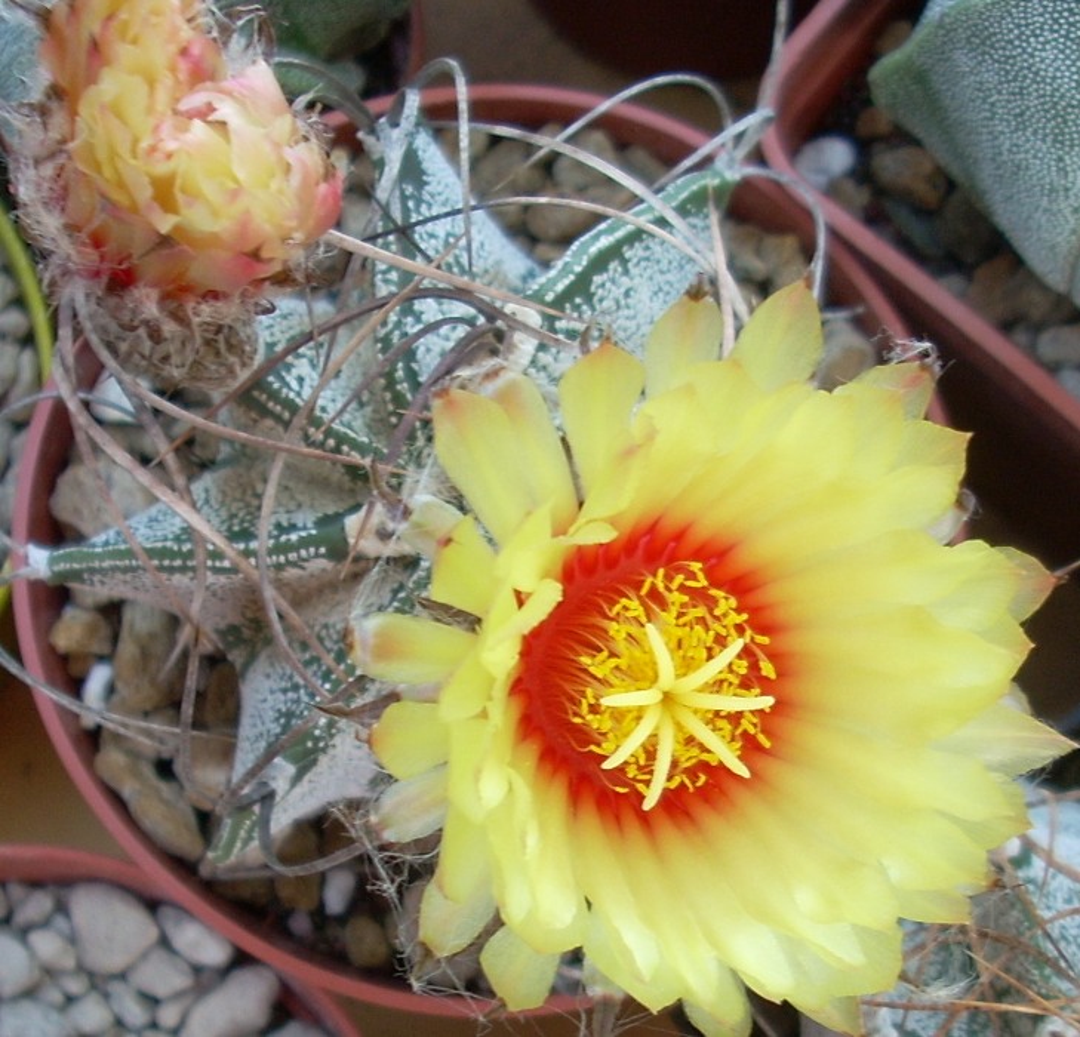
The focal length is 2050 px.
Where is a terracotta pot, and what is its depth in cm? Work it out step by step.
Location: (51, 603)
Endpoints: (125, 848), (680, 129)
Size in pixels = √((680 - 125)² + (848 - 129)²) = 908 px
Real size ≈ 11.0 cm
Depth = focal length × real size / size in pixels = 2050 × 11.0 / 908 = 24.8 cm
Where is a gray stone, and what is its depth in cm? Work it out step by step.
Location: (151, 802)
Endpoints: (101, 747), (202, 855)
Size in pixels = √((202 - 101)² + (855 - 747)²) = 148 px
Real size ≈ 1.8 cm
Depth = focal length × real size / size in pixels = 2050 × 1.8 / 148 = 24.9 cm
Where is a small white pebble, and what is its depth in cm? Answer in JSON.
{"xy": [825, 160], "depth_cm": 28.8}
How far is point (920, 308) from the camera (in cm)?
26.7
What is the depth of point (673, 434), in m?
0.166
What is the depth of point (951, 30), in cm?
24.9
